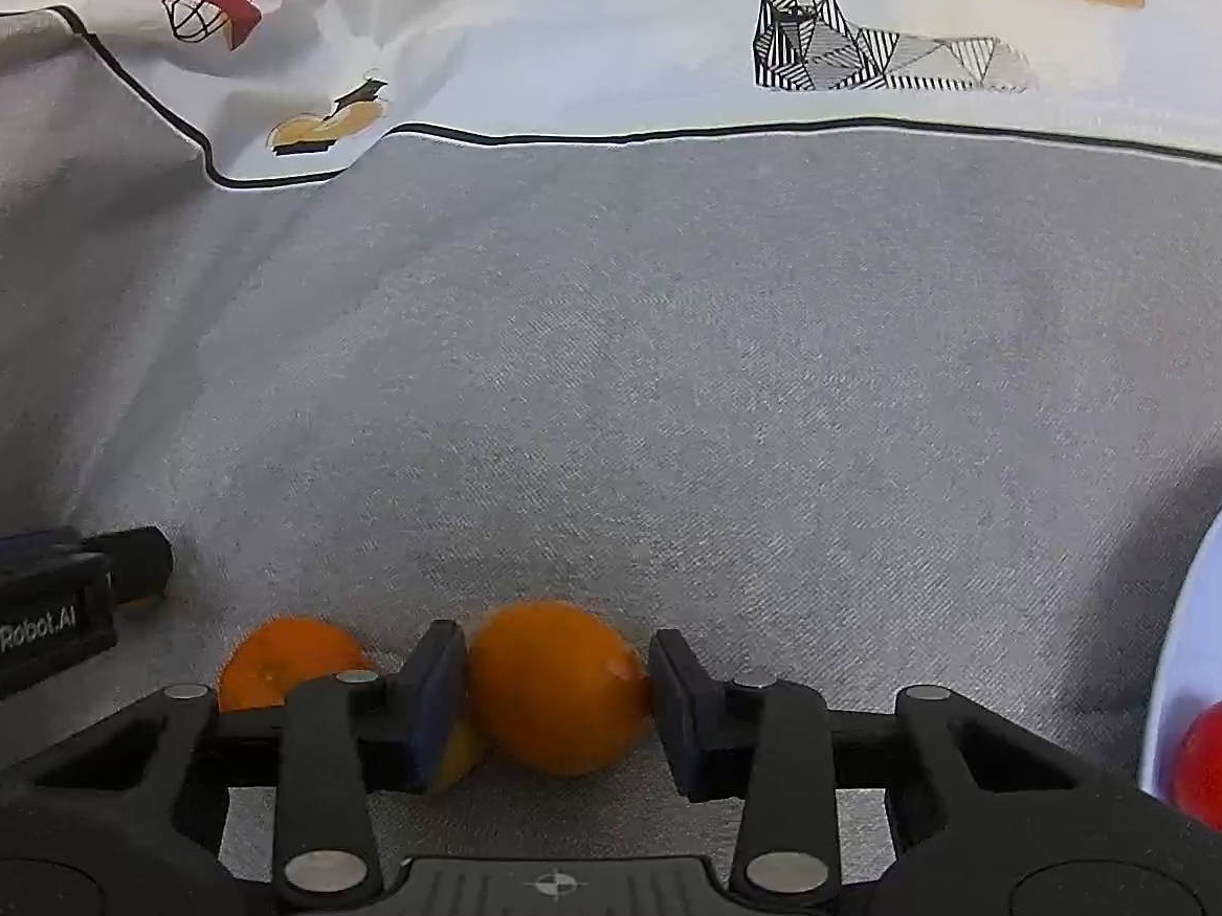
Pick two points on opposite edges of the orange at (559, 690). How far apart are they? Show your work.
True size ~ 3.2 cm
Opposite edges: (559, 602), (559, 774)
Apparent size = 774 - 602 = 172 px
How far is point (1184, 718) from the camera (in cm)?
12.8
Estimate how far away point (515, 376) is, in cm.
23.4
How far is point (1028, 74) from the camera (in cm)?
25.6
